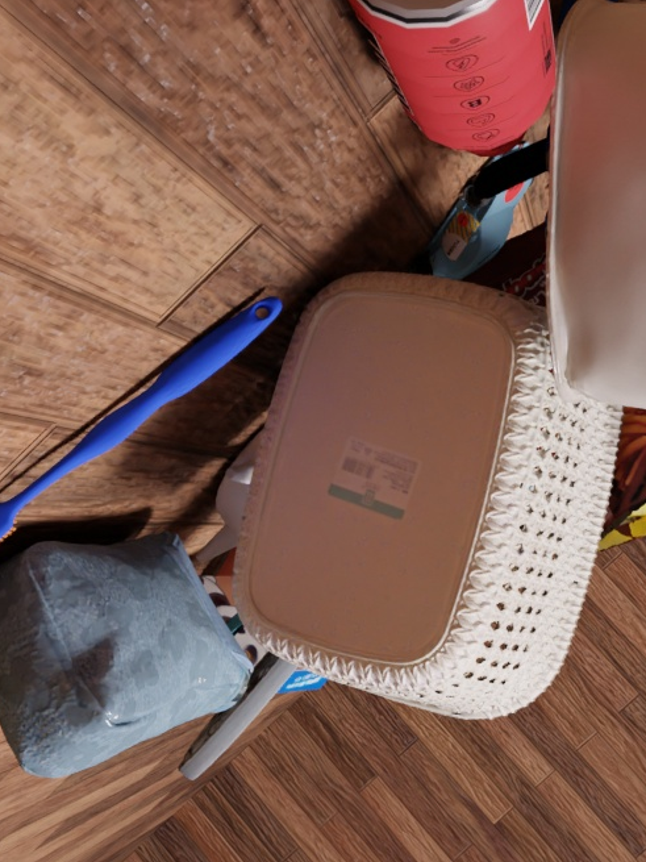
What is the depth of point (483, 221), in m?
0.699
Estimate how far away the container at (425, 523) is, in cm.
65.6
